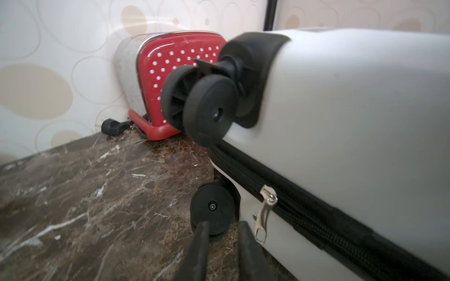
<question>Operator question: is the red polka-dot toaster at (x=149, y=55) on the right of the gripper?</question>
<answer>no</answer>
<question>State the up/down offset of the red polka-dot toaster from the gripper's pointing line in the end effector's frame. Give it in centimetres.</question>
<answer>8.8 cm up</answer>
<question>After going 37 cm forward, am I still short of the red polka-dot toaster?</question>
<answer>no</answer>
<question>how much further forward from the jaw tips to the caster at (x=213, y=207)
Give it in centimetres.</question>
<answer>around 8.0 cm</answer>
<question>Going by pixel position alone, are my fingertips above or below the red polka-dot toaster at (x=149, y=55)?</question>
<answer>below</answer>
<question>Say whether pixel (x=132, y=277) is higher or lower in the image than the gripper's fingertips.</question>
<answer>lower</answer>
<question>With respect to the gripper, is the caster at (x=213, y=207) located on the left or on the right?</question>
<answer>left</answer>
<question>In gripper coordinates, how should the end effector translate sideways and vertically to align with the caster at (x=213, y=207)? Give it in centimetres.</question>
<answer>1.3 cm left; 7.3 cm down</answer>
